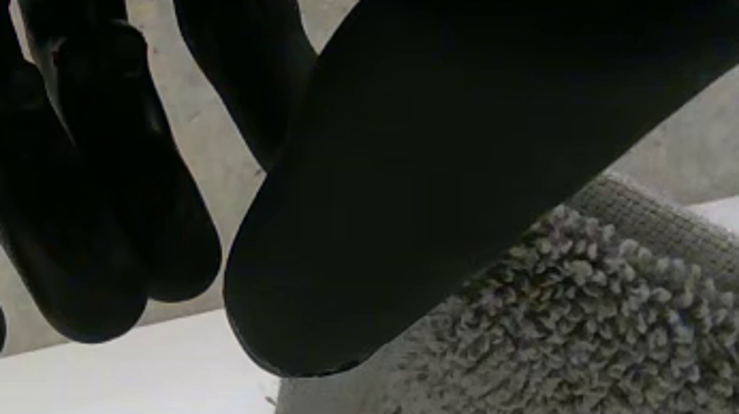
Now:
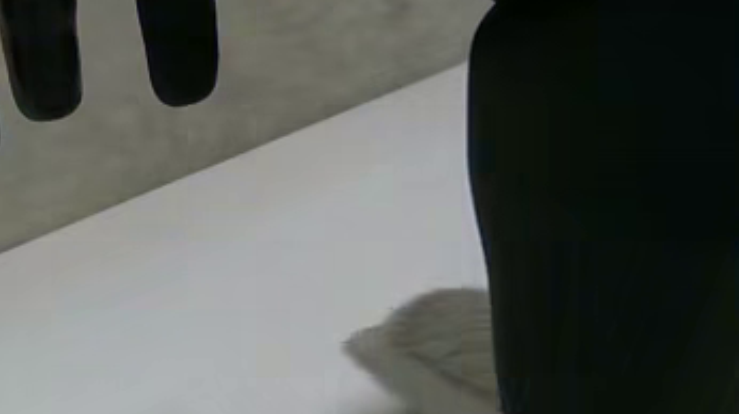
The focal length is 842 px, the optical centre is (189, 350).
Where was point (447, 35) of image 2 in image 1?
out of view
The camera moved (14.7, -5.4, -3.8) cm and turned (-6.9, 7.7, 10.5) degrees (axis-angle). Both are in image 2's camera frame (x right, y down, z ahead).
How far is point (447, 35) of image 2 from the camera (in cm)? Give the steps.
In image 1: out of view, so can't triangulate
Estimated depth ≈ 74.0 cm
